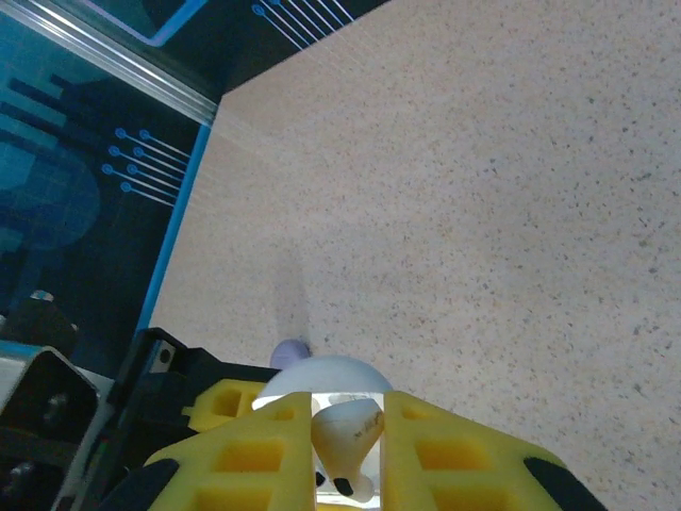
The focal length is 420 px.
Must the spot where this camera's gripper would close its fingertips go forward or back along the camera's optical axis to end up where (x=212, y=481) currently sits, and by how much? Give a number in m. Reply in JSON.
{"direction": "back", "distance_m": 0.035}

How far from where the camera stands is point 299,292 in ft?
1.514

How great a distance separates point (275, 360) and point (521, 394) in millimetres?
240

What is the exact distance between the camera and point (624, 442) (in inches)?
8.83

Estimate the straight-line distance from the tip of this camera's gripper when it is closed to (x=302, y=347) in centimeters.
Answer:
32.7

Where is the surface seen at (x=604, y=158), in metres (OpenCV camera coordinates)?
(0.177, -0.068, 0.277)

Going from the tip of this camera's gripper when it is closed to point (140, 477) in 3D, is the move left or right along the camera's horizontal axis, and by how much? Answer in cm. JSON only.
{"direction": "left", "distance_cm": 3.0}

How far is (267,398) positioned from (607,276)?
0.228m

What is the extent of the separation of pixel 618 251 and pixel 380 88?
1.033 feet

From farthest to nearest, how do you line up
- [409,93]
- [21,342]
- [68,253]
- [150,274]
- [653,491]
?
[150,274] → [68,253] → [409,93] → [653,491] → [21,342]

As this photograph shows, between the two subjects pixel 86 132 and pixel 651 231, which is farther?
pixel 86 132

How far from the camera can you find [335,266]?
17.05 inches

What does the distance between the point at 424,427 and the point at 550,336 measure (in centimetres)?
22.9

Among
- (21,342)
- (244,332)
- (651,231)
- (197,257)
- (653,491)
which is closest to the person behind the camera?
(21,342)

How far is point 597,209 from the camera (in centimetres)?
27.1

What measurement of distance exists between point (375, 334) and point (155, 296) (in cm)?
56.6

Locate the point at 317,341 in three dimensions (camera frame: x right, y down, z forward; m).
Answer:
(-0.024, 0.081, 0.417)

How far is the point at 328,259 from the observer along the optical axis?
1.460ft

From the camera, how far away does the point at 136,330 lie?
79.4 cm

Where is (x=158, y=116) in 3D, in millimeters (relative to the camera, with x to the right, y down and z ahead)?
(-366, -285, 823)

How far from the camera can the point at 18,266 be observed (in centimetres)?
67.1

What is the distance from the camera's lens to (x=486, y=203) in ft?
1.083

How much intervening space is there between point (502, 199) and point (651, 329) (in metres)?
0.134

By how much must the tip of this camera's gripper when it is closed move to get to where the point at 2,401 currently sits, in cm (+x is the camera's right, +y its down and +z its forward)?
(-8.1, -0.1, 0.4)

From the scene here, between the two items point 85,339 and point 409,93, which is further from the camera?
point 85,339

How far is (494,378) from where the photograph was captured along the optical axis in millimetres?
284
